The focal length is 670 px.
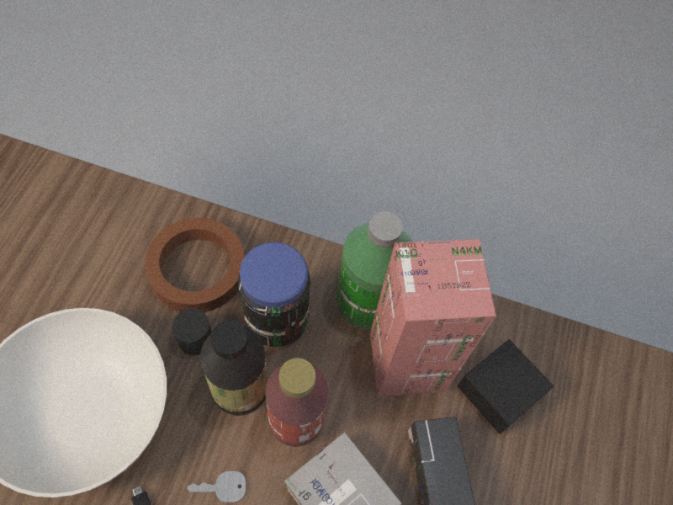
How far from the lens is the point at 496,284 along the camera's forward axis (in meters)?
1.824

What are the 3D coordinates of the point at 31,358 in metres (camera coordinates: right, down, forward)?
(-0.300, 0.104, 0.657)

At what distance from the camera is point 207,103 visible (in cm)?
207.1

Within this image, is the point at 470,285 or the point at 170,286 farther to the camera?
the point at 170,286

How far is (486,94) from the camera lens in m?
2.155

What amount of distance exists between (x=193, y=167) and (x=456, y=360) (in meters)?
1.491

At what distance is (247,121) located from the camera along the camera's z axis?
80.51 inches

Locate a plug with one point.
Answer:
(140, 497)

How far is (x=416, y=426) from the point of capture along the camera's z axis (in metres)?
0.632

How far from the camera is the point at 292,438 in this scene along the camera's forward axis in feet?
2.042

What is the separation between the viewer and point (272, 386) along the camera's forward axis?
1.879 feet

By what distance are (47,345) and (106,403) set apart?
83mm

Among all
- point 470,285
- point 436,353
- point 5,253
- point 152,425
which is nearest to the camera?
point 470,285

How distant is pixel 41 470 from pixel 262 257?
0.281m

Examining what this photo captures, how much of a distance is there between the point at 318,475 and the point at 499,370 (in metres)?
0.205

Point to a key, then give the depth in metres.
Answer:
(224, 486), 0.629 metres

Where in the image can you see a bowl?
[76,401]

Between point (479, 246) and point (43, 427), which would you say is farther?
point (43, 427)

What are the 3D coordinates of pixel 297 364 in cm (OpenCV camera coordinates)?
(-3.2, 9.2, 55.2)

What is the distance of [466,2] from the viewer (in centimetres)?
235.7
